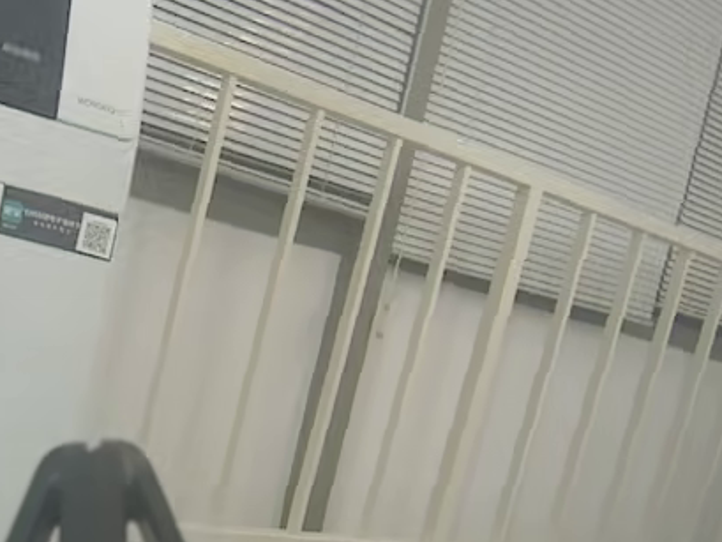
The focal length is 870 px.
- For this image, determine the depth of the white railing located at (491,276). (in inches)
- 61.5 inches.
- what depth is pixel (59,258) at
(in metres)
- 0.411 metres.
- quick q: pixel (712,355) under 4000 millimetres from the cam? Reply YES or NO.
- YES.
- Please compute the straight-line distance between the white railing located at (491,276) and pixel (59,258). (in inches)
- 47.4 inches.
